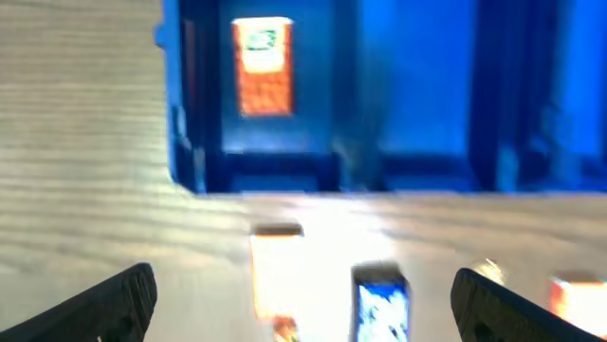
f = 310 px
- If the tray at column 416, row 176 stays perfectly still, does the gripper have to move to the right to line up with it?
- yep
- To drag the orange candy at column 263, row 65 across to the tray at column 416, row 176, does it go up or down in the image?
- down
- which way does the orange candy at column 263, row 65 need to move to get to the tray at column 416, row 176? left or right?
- right
